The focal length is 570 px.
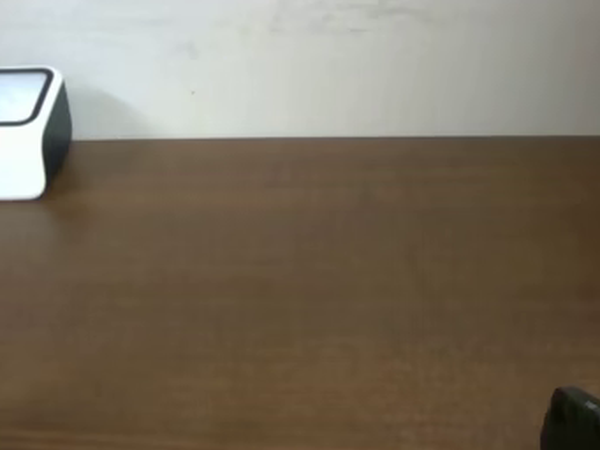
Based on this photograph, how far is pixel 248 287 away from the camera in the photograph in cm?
40.0

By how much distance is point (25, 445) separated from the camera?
0.284 meters

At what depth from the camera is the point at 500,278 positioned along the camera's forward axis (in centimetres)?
41.6

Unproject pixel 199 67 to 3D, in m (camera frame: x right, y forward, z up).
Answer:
(-0.105, 0.584, 0.164)

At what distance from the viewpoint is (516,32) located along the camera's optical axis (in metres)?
0.579

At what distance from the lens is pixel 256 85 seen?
23.51 inches

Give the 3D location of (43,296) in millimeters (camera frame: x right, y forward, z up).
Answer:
(-179, 386, -50)

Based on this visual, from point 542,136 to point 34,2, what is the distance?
21.78 inches

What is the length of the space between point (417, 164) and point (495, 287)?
197 millimetres

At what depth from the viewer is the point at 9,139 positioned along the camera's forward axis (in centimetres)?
47.3

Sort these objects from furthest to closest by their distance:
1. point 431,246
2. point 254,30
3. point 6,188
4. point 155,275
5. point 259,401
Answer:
point 254,30
point 6,188
point 431,246
point 155,275
point 259,401

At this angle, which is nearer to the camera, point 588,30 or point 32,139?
point 32,139

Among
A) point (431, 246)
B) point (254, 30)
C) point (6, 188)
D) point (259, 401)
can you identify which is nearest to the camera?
point (259, 401)

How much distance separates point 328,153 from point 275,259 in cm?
20.0

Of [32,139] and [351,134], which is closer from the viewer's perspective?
[32,139]

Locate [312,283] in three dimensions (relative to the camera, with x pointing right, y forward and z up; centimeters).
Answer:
(0.8, 40.6, -4.1)

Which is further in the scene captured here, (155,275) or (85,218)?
(85,218)

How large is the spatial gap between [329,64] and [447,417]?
15.31 inches

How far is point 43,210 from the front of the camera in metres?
0.486

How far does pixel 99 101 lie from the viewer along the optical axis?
1.962ft

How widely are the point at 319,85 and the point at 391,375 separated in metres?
0.355

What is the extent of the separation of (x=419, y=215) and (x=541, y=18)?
25.2 cm

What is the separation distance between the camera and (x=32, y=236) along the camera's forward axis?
0.450 metres
